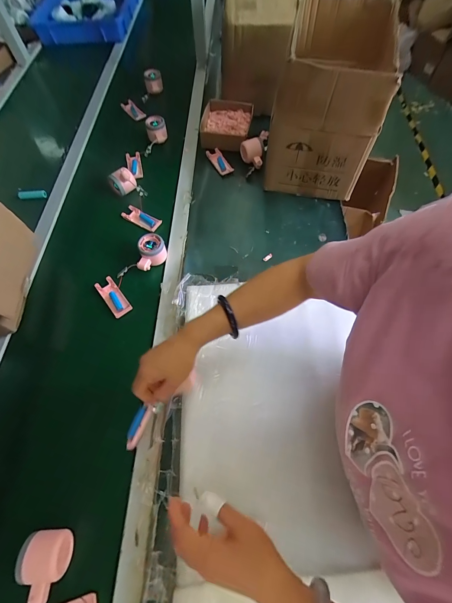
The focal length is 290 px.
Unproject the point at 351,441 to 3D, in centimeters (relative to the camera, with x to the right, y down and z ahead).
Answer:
(13.4, 14.9, 30.5)

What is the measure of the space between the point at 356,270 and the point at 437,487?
0.636ft

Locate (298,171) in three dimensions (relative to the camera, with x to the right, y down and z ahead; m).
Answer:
(0.180, -0.321, 0.707)

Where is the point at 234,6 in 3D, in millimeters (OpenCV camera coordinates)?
(23, -798, 774)

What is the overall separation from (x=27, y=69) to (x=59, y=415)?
124.5cm

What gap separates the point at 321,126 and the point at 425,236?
52.2 centimetres

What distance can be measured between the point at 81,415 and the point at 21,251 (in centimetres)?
38.7

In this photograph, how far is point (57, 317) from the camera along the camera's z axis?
2.230 ft

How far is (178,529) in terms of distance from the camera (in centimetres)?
32.2

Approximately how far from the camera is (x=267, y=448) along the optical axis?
51.1 centimetres

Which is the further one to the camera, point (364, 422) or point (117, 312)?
point (117, 312)

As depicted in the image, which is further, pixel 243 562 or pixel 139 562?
pixel 139 562

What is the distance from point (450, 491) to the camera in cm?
20.8

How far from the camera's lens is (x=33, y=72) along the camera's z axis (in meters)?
1.075

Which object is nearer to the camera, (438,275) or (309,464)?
(438,275)

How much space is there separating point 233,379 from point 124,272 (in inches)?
13.56

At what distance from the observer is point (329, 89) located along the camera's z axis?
1.929 ft

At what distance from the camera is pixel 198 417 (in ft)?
1.716

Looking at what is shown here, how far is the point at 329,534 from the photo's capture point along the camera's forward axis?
1.456 feet

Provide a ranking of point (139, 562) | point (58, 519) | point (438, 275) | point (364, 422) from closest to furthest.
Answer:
point (438, 275) < point (364, 422) < point (139, 562) < point (58, 519)

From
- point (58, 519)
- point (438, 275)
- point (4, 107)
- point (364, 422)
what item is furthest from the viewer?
point (4, 107)

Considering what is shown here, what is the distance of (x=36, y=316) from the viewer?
0.666 metres

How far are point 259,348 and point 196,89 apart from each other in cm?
95.8
